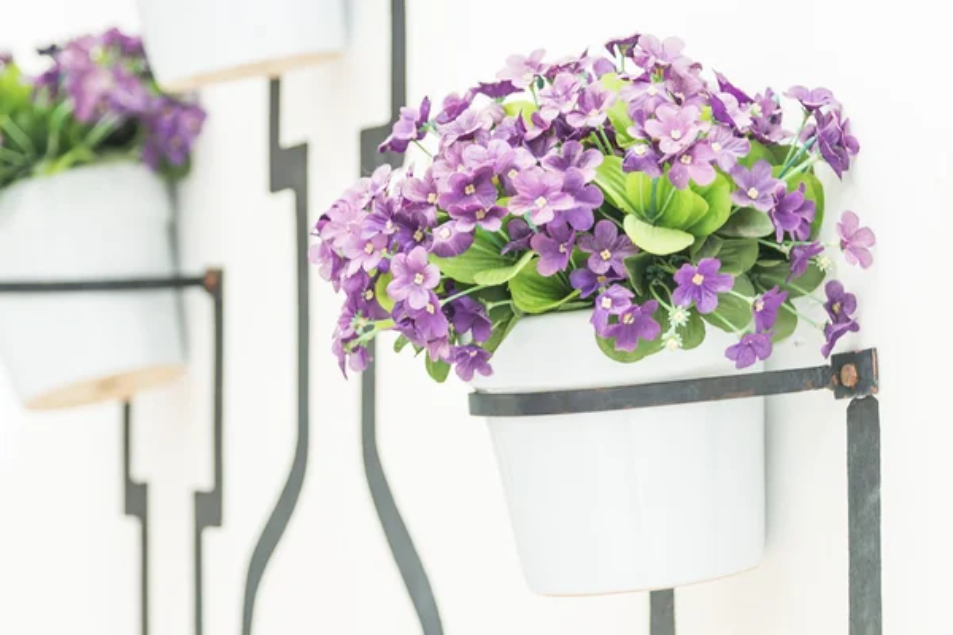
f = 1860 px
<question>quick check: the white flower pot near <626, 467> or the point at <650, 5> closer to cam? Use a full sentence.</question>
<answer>Of the point at <650, 5> and the white flower pot near <626, 467>, the one nearer the lens is the white flower pot near <626, 467>.</answer>
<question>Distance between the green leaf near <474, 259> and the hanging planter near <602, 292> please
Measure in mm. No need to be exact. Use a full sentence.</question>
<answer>The 3D distance between the green leaf near <474, 259> and the hanging planter near <602, 292> comes to 65 millimeters.</answer>
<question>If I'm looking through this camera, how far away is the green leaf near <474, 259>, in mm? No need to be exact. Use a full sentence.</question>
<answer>The depth at the green leaf near <474, 259> is 842 millimeters.</answer>
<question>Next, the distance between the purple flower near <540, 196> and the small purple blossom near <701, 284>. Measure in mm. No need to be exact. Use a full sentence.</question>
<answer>Going straight from the purple flower near <540, 196> to the small purple blossom near <701, 284> covers 80 millimeters.</answer>
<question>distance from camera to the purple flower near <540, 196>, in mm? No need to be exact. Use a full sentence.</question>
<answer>The camera is separated from the purple flower near <540, 196> by 809 millimeters.</answer>
